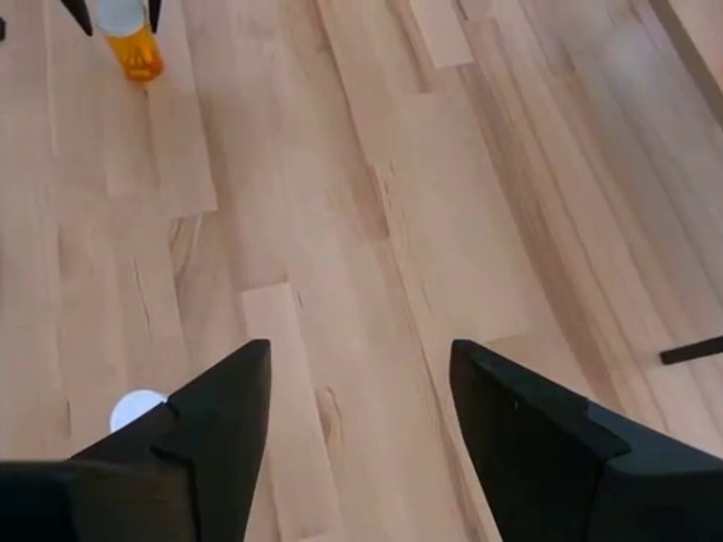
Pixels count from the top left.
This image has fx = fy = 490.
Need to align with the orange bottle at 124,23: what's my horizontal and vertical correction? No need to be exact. I'd say 18 cm left and 11 cm up.
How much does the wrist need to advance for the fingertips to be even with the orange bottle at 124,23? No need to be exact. Estimated 36 cm.
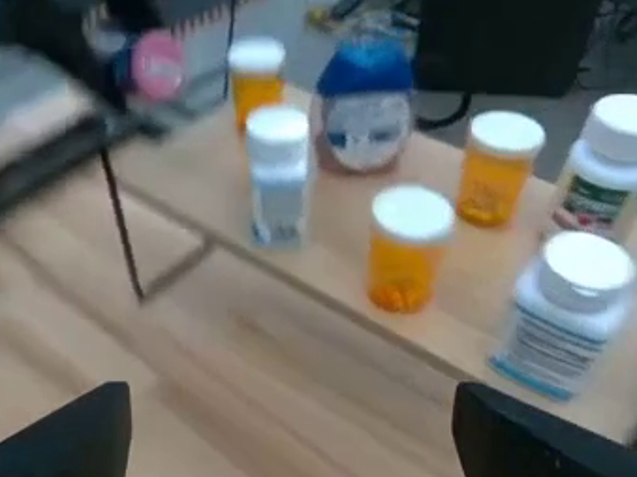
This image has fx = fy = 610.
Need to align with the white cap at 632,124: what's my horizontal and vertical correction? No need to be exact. I'd say 21 cm right and 3 cm up.
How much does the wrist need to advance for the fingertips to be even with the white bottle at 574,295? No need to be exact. Estimated 17 cm.
